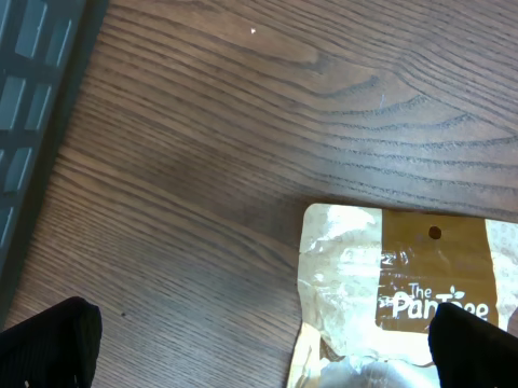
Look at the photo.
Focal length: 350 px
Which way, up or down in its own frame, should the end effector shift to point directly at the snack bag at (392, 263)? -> Down
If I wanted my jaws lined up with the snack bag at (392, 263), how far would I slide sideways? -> 72 millimeters right
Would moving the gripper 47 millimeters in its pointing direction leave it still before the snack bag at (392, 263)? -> Yes
